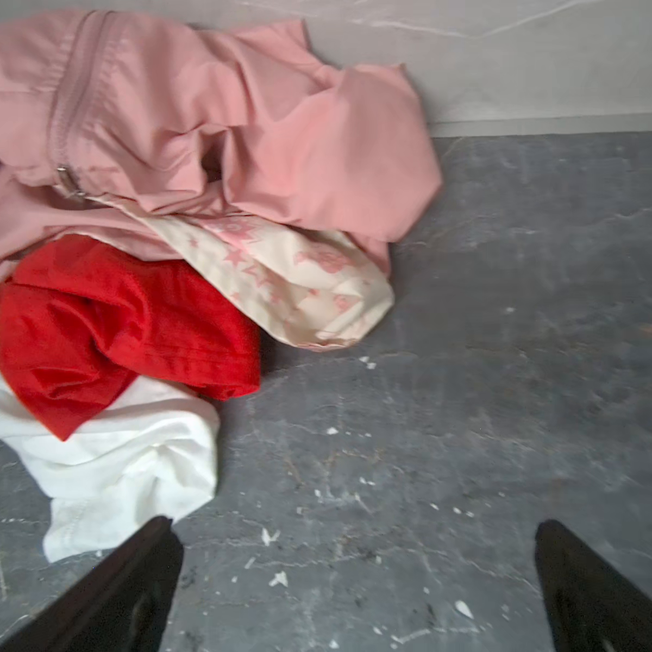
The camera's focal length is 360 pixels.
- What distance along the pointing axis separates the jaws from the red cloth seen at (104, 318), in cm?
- About 14.0 centimetres.
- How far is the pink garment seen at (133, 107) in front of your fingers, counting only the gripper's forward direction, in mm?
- Still 224 millimetres.
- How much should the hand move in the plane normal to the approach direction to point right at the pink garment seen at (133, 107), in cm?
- To center the pink garment seen at (133, 107) on the tool axis, the gripper moves 14.7 centimetres to the left and 10.0 centimetres up.
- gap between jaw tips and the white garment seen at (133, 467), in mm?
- I estimate 225 millimetres.
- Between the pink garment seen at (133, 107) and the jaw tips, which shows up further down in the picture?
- The jaw tips are further down in the picture.
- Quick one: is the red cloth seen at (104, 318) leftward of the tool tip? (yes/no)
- yes
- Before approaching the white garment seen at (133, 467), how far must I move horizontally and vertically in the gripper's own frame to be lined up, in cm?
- Go 15.2 centimetres to the left and 10.9 centimetres down.
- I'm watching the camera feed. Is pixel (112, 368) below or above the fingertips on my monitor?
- Pixel (112, 368) appears above the fingertips in the picture.
